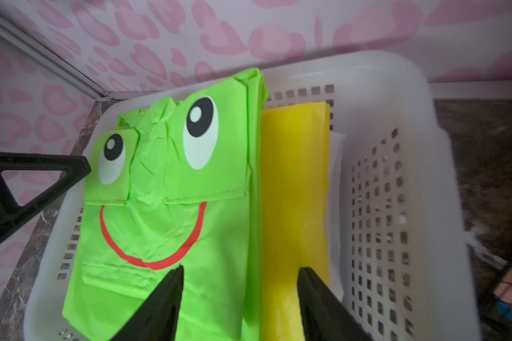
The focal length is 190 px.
Taken left-right from the claw, the white slotted plastic basket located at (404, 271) is located 9.2 centimeters right.
Depth-wise, along the approach, the white slotted plastic basket lies in front of the fingers by 0.9 centimeters.
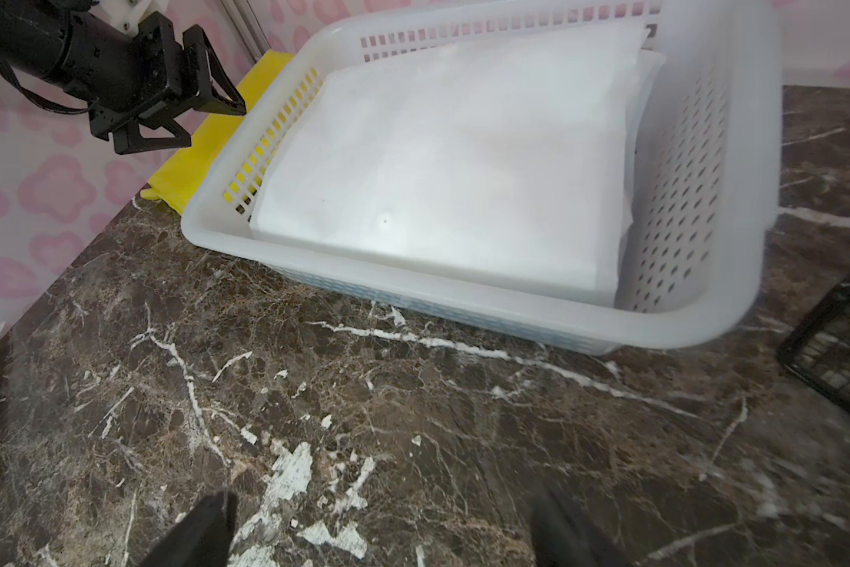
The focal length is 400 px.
Taken left-right from the claw, the white slotted plastic basket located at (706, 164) is located 17.4 centimeters right.
Depth-wise, along the approach, the white slotted plastic basket lies in front of the fingers by 15.4 centimeters.
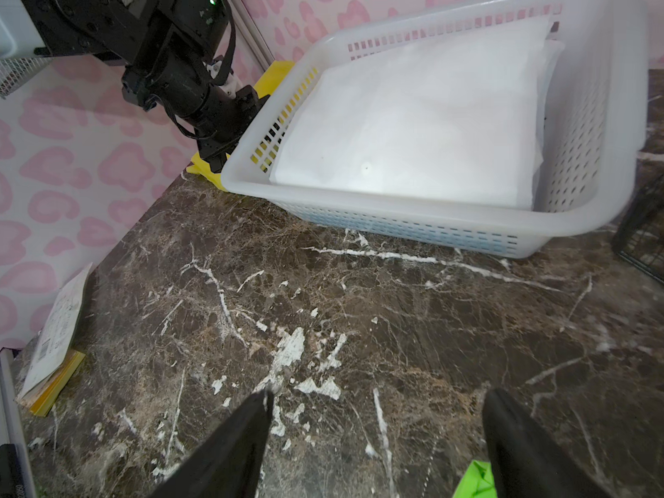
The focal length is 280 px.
Taken left-right from the claw, the white slotted plastic basket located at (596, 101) is located 16.3 centimeters right.
Depth-wise, along the approach, the white slotted plastic basket lies in front of the fingers by 16.5 centimeters.
